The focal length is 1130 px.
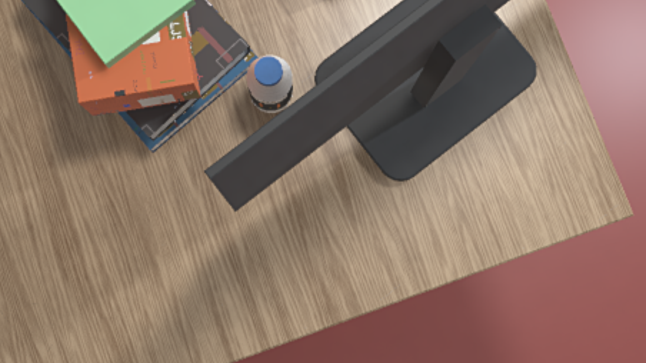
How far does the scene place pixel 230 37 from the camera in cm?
125.4

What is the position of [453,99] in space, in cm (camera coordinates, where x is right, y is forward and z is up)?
(15.0, 130.6, 9.5)

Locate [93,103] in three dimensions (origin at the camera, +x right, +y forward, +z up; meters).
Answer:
(-0.239, 1.172, 0.081)

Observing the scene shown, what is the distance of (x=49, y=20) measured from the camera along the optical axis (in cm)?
125.2

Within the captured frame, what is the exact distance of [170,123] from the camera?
127.8cm

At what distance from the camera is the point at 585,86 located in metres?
2.094

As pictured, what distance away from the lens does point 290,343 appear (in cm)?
203.7

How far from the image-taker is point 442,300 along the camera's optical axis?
6.725 feet

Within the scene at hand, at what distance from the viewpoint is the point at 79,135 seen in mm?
1303

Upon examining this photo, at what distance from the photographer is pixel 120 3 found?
114.1 cm

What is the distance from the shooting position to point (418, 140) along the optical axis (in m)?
1.300
